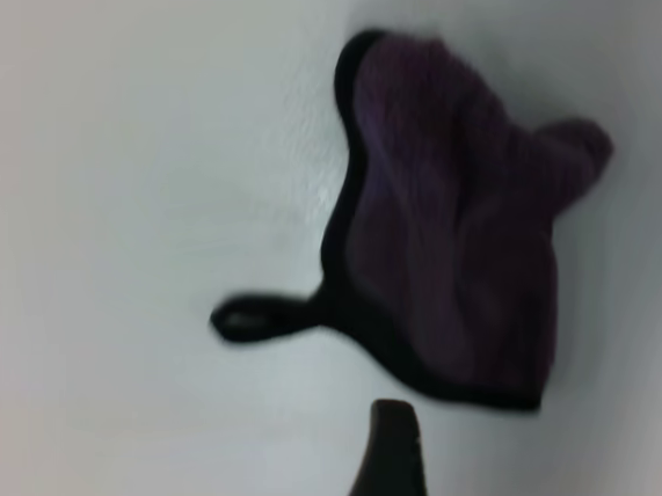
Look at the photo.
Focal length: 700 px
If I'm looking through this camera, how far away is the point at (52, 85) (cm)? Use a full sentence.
The point at (52, 85) sits 23.8 centimeters from the camera.
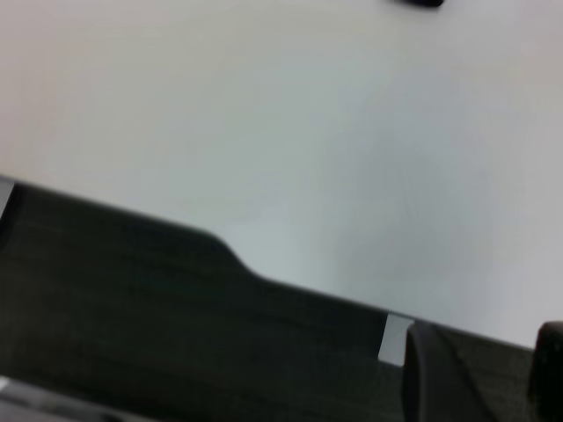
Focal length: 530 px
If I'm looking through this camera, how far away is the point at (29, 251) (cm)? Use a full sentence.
The point at (29, 251) sits 136.7 centimeters from the camera.
